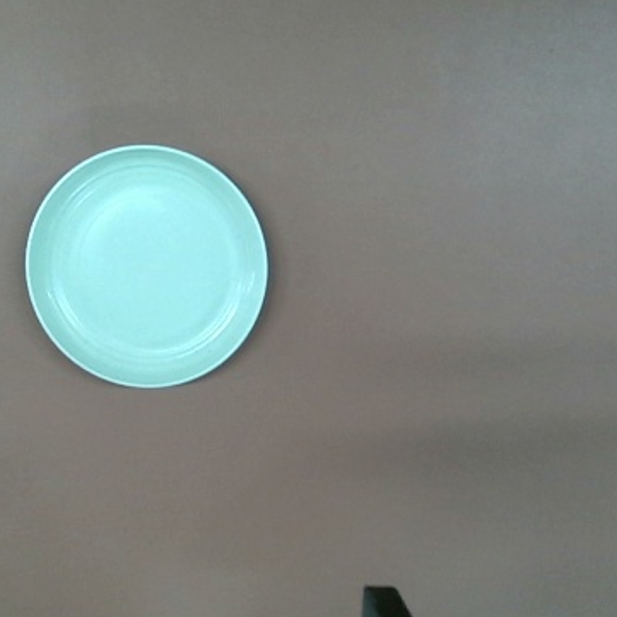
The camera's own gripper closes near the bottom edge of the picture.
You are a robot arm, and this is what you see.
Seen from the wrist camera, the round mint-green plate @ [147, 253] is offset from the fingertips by 4.5 cm to the left.
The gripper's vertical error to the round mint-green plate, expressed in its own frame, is 10.3 cm up.
